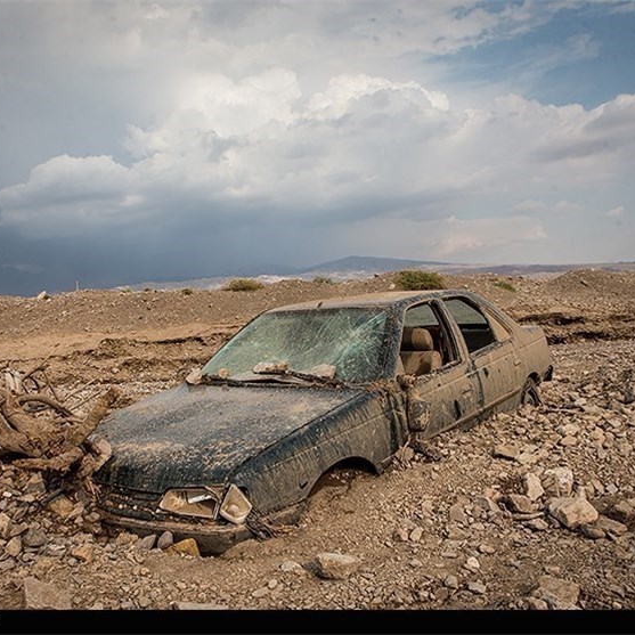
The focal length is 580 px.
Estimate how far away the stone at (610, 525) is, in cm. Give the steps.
Opposite edges: (596, 520), (626, 532)
Real span: about 18.5 cm
Span in the image = sqrt((626 - 596)^2 + (532 - 520)^2) = 32 px
Depth = focal length * real span / span in the image = 580 * 18.5 / 32 = 335.3 cm
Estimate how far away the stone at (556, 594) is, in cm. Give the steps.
Opposite edges: (532, 591), (578, 603)
Real span: about 21.9 cm
Span in the image = sqrt((578 - 532)^2 + (603 - 591)^2) = 48 px
Depth = focal length * real span / span in the image = 580 * 21.9 / 48 = 264.6 cm
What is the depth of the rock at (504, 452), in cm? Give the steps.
Opposite edges: (492, 449), (520, 455)
Real span: about 21.3 cm
Span in the image = sqrt((520 - 492)^2 + (455 - 449)^2) = 29 px
Depth = focal length * real span / span in the image = 580 * 21.3 / 29 = 426.0 cm
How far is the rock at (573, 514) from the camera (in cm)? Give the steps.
Opposite edges: (548, 512), (598, 512)
Real span: about 29.6 cm
Span in the image = 598 - 548 = 50 px
Depth = focal length * real span / span in the image = 580 * 29.6 / 50 = 343.4 cm
